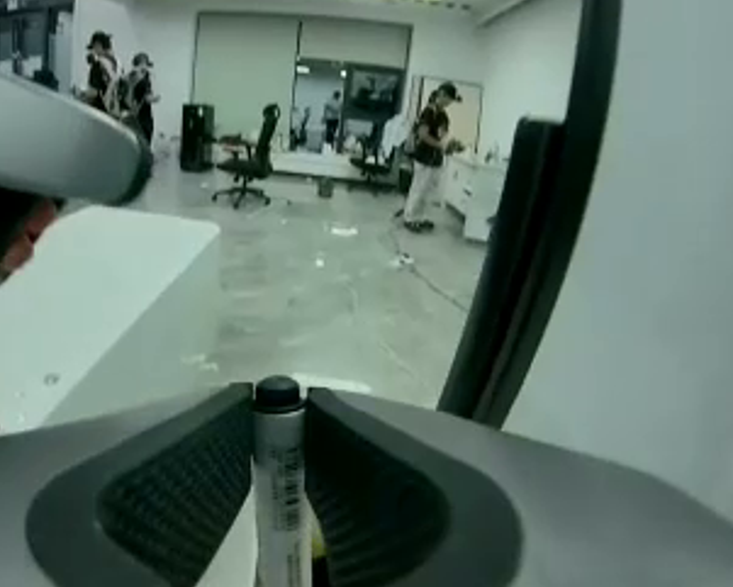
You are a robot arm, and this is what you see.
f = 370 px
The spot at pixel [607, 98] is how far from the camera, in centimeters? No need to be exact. ~11 cm.
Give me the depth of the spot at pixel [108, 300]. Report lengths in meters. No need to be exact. ~0.94 m.
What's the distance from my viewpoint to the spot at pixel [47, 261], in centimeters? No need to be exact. ~101 cm.
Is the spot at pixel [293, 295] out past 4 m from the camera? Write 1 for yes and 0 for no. 0
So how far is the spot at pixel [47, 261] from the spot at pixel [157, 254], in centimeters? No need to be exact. ~41 cm.
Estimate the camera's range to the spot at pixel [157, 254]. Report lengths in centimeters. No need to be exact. ~125 cm.
